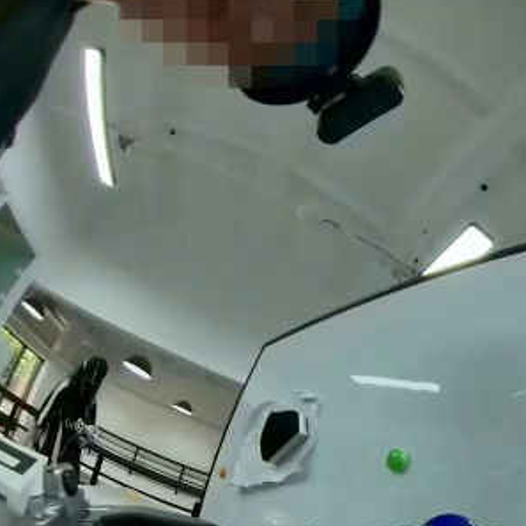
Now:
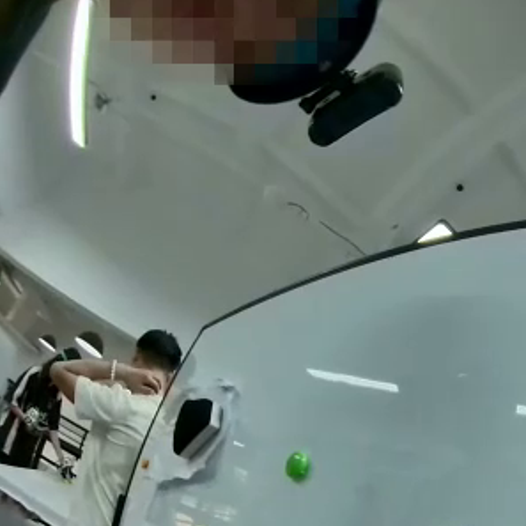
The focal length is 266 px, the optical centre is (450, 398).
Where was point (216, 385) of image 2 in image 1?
[297, 397]
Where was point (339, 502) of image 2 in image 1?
[437, 487]
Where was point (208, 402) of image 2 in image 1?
[293, 413]
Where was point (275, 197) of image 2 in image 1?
[307, 216]
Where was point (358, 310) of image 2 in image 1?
[427, 326]
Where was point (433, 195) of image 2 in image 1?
[459, 197]
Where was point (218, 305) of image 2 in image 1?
[262, 322]
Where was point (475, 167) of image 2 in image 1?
[497, 165]
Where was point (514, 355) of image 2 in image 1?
out of view
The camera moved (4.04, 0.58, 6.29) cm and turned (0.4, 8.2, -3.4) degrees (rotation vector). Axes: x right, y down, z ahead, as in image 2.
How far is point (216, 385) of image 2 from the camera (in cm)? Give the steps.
Same point in image 1: (297, 397)
Lens distortion: too large to triangulate
Estimated depth ≈ 41.2 cm
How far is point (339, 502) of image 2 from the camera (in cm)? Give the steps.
Same point in image 1: (437, 487)
Lens distortion: too large to triangulate
Estimated depth ≈ 23.1 cm
